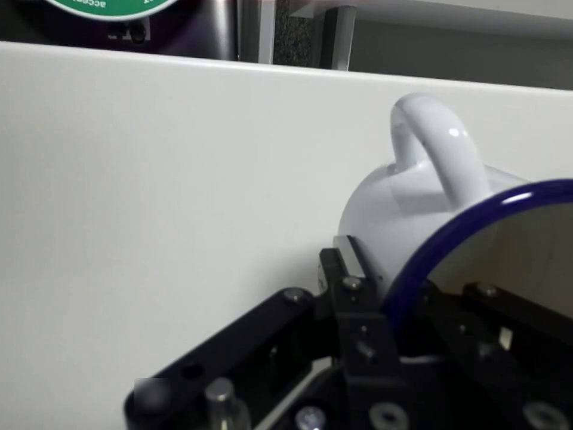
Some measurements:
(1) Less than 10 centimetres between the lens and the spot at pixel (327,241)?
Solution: No.
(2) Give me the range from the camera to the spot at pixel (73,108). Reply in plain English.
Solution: In this image, the depth of the spot at pixel (73,108) is roughly 21.3 centimetres.
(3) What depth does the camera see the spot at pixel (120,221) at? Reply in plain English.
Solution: The spot at pixel (120,221) has a depth from the camera of 23.6 centimetres.
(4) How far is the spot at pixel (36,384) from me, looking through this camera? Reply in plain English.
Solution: The camera is separated from the spot at pixel (36,384) by 25.7 centimetres.
